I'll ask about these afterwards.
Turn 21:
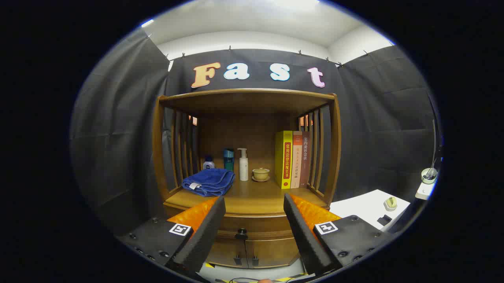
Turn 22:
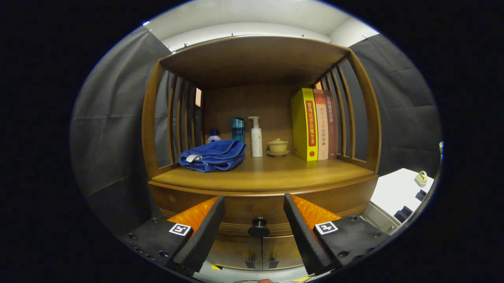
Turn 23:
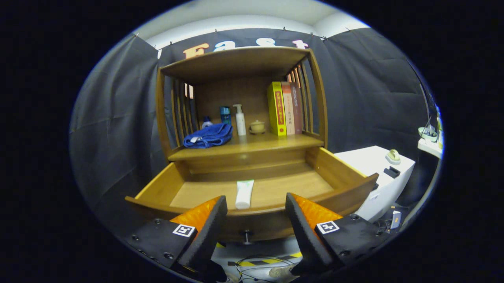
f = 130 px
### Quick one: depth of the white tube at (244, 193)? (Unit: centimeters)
35.0 cm

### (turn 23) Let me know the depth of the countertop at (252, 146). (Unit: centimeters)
44.1 cm

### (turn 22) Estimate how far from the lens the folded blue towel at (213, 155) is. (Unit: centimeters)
34.3 cm

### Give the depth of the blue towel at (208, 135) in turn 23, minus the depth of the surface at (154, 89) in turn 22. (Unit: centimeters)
24.8 cm

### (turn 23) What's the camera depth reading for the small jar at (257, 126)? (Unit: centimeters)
64.2 cm

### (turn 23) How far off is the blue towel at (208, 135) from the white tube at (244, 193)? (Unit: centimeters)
29.2 cm

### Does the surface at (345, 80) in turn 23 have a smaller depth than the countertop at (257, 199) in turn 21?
no

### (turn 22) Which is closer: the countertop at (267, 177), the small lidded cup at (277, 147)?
the countertop

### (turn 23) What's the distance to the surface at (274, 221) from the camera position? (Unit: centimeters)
16.6 cm

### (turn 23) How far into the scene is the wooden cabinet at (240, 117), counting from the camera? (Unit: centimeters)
67.3 cm

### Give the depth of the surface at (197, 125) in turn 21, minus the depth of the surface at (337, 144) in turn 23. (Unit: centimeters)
-35.3 cm

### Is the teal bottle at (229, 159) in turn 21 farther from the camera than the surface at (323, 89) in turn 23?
yes

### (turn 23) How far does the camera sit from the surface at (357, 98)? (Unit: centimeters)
90.2 cm

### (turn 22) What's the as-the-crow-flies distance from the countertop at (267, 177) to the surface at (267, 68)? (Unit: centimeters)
43.5 cm

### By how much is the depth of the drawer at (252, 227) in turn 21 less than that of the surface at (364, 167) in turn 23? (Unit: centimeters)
8.6 cm

